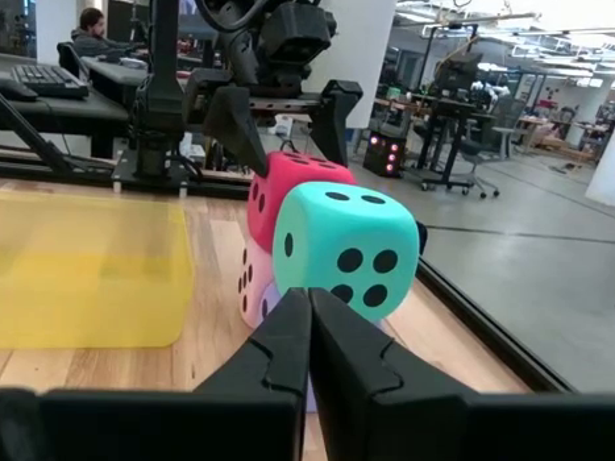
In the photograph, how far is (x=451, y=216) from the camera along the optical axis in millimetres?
3955

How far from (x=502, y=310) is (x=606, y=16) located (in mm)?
4108

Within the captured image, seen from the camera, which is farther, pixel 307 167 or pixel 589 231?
pixel 589 231

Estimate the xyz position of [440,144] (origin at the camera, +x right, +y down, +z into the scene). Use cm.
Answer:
(146.1, -95.8, 490.3)

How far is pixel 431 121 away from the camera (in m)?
4.798

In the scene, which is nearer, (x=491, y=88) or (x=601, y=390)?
(x=601, y=390)

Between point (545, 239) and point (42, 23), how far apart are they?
199.83 inches

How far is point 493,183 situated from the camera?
533.9 centimetres

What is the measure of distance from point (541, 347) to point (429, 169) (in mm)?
3166

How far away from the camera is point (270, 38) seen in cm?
37.1

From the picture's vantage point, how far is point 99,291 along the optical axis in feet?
0.997

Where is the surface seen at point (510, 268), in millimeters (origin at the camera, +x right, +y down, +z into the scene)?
(1375, 256, 3056)

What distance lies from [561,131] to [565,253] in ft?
8.221

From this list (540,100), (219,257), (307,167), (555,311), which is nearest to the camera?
(307,167)

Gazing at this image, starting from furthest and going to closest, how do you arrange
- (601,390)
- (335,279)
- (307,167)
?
(601,390), (307,167), (335,279)

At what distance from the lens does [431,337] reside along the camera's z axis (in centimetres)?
45.8

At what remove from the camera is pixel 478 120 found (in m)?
5.071

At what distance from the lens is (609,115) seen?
16.769ft

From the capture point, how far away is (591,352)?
2.225 m

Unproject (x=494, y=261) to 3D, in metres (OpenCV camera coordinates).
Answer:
(1.303, 0.217, 3.135)

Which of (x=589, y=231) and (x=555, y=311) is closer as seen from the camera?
(x=555, y=311)

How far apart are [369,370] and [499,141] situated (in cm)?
573.3

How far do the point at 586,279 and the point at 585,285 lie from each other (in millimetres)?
102
